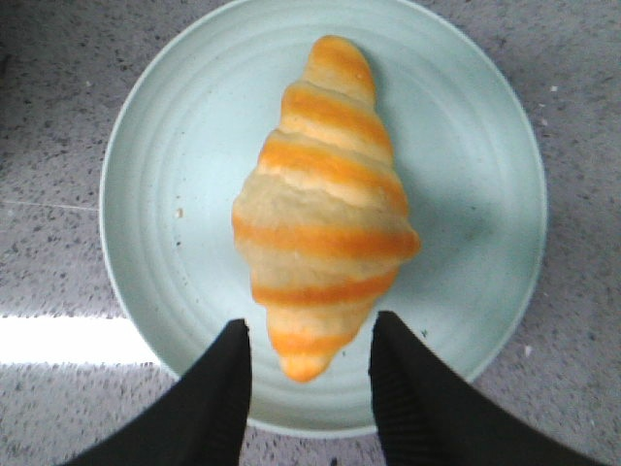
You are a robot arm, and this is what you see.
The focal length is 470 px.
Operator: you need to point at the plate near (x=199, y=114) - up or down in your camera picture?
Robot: up
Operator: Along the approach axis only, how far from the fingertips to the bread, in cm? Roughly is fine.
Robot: 8
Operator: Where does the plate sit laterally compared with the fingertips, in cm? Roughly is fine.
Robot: left 5
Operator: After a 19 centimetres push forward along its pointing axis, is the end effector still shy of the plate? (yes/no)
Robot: No
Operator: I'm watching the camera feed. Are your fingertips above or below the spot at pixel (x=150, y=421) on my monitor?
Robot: Above
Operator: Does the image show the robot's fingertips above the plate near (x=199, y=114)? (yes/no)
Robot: No
